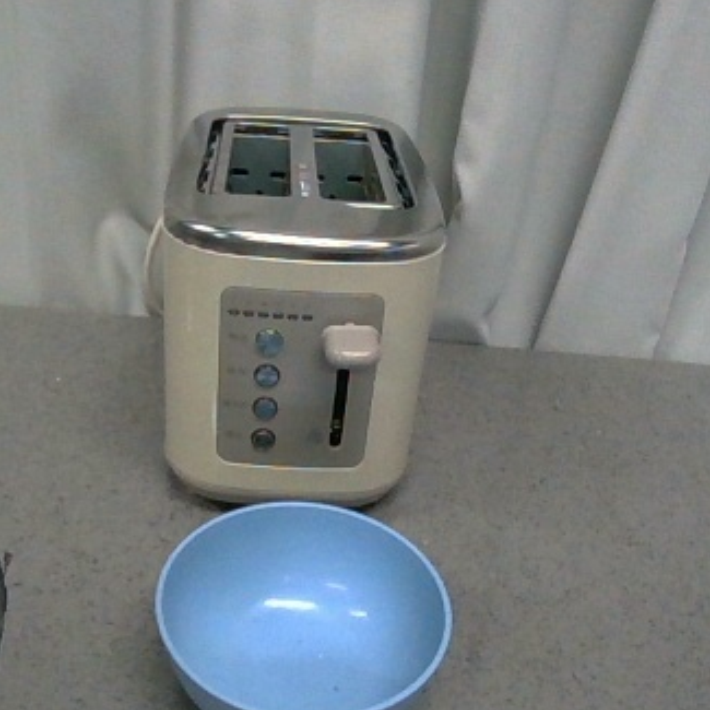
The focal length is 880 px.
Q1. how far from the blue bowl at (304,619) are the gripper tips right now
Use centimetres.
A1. Approximately 37 centimetres.

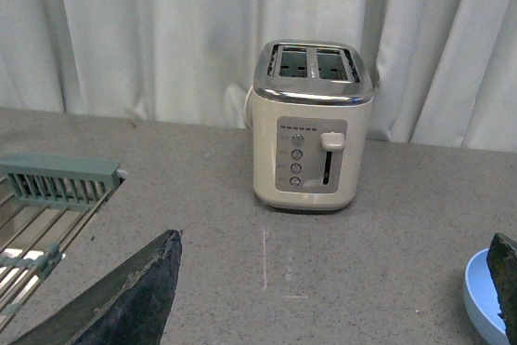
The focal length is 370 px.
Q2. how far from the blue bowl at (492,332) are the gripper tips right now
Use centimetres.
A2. Approximately 32 centimetres.

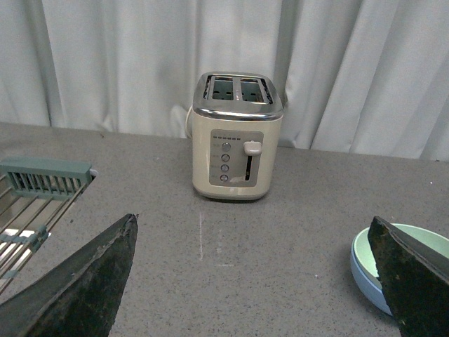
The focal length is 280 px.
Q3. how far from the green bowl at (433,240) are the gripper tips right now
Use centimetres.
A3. Approximately 42 centimetres.

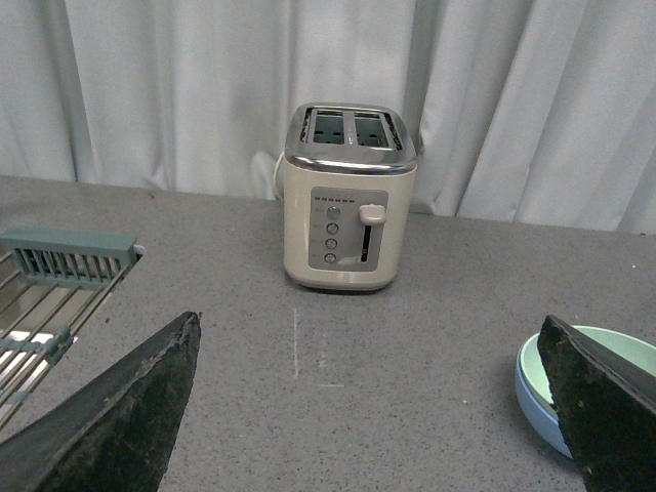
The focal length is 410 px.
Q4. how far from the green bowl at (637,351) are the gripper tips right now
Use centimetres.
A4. Approximately 42 centimetres.

